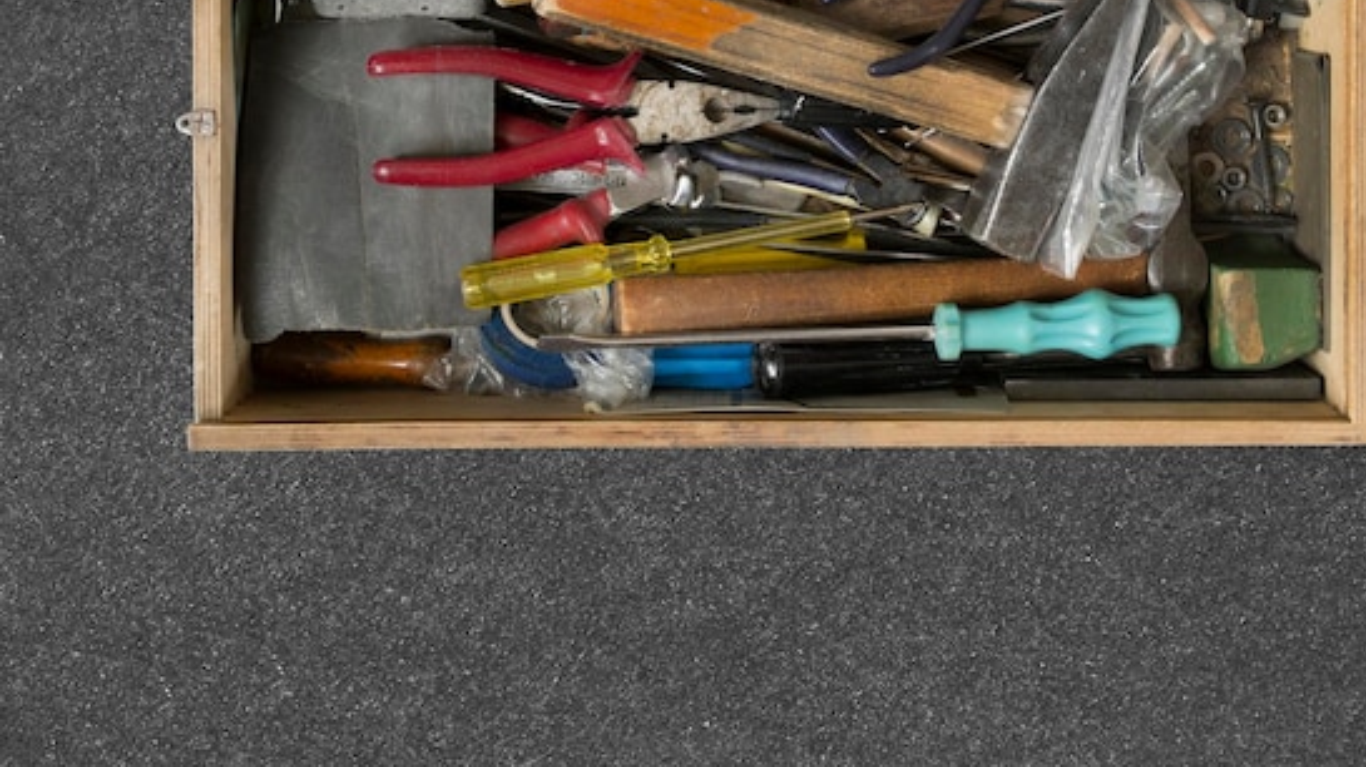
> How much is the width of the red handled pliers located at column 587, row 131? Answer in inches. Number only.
1.8
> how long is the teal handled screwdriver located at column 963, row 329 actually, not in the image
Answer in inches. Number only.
11.0
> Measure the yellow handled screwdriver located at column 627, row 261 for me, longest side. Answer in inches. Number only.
7.5
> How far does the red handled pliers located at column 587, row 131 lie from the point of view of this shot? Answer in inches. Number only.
44.2
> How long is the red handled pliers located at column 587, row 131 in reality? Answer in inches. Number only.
7.0
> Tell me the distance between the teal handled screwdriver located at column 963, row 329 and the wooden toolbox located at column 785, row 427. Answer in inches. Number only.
3.5
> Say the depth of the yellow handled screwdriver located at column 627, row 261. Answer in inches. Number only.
44.7
